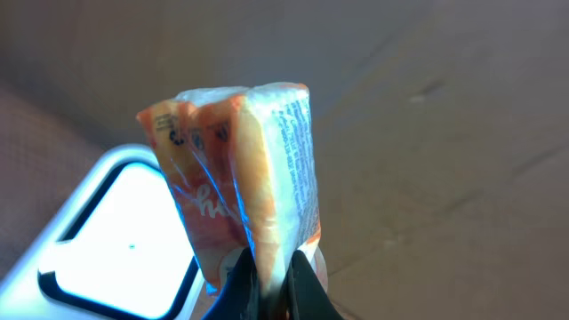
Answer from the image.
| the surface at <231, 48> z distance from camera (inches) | 8.2 |
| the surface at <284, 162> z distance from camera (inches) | 3.0 |
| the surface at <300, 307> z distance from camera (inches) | 2.3 |
